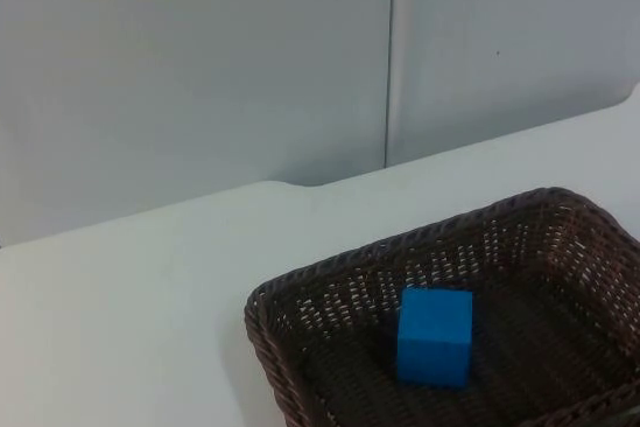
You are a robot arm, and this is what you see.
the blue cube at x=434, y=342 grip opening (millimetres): 49
